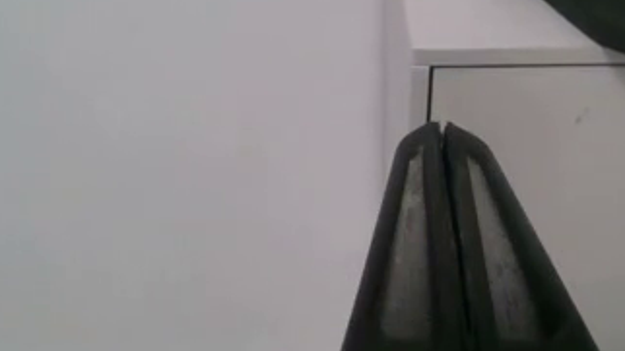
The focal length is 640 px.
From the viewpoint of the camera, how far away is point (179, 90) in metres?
0.627

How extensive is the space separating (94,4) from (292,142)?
0.719ft

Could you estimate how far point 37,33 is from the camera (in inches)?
23.51

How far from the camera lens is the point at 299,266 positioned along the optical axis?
76.5cm

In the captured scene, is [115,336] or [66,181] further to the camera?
[115,336]

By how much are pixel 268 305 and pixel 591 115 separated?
0.570m

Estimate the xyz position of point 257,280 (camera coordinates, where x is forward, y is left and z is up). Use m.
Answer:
(0.784, 0.065, -0.127)

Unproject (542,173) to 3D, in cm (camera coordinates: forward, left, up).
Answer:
(33.8, -12.7, 0.1)

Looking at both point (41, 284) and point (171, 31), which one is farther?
point (41, 284)

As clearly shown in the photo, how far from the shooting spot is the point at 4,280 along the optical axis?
2.603 ft

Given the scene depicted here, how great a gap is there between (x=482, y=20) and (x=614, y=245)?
17.1cm

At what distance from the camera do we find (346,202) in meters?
0.701

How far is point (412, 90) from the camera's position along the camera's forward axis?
0.305 m

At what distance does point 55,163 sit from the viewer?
26.97 inches

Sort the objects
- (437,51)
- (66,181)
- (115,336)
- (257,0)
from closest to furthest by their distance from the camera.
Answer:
(437,51), (257,0), (66,181), (115,336)

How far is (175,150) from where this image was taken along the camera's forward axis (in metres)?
0.670

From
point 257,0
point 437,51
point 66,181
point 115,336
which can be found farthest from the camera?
point 115,336

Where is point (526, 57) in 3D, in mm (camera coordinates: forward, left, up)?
(294, -103, 57)

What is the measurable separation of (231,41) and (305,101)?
9.0cm

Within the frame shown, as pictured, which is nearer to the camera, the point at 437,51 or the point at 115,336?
the point at 437,51

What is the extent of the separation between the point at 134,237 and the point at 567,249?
51.3 cm

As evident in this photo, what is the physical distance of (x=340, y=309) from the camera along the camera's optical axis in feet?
2.666

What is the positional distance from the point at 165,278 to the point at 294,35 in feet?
1.171
